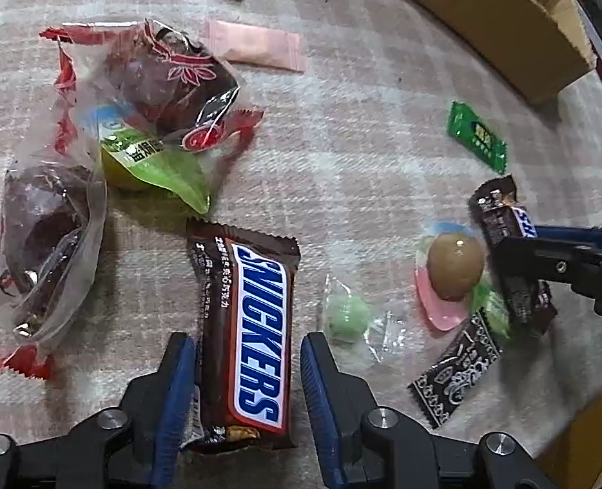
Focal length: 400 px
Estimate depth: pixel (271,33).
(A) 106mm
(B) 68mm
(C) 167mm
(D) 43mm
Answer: C
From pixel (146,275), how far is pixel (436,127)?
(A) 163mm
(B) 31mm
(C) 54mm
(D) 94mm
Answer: A
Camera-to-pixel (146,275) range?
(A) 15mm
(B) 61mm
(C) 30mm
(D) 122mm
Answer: D
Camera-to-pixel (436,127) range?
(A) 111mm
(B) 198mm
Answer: B
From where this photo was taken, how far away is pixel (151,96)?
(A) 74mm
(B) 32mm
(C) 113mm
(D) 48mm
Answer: C
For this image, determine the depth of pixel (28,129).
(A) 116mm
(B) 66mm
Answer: A
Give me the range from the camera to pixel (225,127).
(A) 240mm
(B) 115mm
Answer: B
